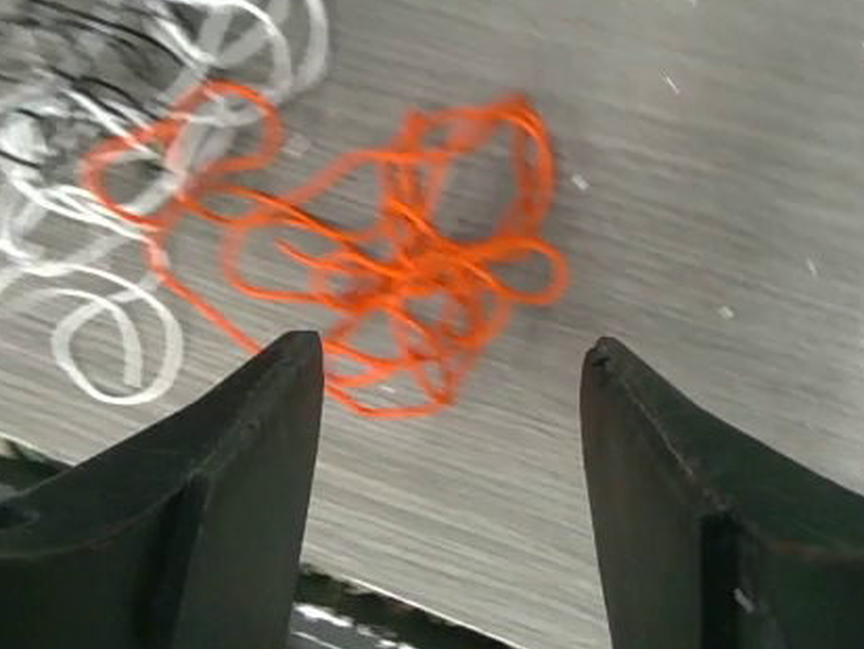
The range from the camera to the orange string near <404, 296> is 24.7 cm.
